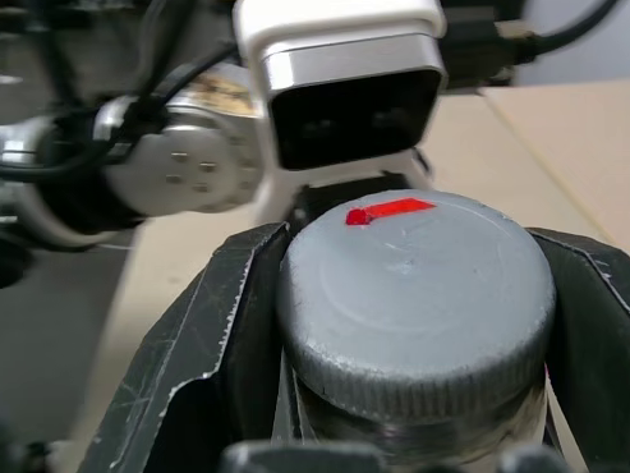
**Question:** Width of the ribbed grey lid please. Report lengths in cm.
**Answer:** 4.2 centimeters.

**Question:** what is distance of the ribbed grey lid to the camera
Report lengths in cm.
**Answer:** 8.2 centimeters.

